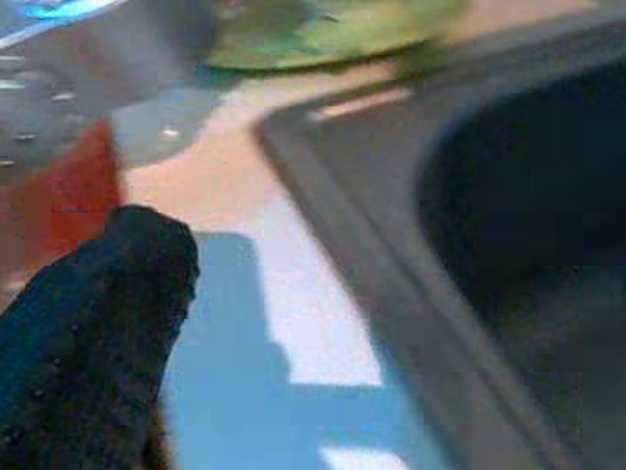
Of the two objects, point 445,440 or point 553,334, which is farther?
point 553,334

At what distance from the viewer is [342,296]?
0.232m

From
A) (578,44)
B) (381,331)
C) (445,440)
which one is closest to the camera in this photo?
(445,440)

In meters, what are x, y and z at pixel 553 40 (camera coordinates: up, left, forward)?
(0.113, -0.140, 0.370)

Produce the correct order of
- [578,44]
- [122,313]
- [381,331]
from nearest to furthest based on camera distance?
[122,313]
[381,331]
[578,44]

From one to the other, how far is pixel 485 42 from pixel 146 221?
13.05 inches

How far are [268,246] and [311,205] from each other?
1.13 inches

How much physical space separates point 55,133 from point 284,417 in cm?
10.8

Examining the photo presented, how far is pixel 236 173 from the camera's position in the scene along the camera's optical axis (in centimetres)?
30.7

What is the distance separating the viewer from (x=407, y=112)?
32.7 centimetres

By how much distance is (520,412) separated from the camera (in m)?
0.182

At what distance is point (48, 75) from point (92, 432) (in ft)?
0.470

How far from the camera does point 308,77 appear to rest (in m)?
0.372

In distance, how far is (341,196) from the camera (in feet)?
0.911

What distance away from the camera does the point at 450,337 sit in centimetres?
20.8

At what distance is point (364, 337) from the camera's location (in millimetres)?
214

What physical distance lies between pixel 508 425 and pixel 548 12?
0.315 metres

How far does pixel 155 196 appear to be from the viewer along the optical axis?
30.2 centimetres

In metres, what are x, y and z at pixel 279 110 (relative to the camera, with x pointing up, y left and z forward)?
(0.065, 0.018, 0.344)

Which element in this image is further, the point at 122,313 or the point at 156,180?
the point at 156,180

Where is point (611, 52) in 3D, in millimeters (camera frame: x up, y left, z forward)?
(103, -169, 357)

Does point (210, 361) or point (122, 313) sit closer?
point (122, 313)

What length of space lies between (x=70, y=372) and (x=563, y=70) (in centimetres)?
33.8
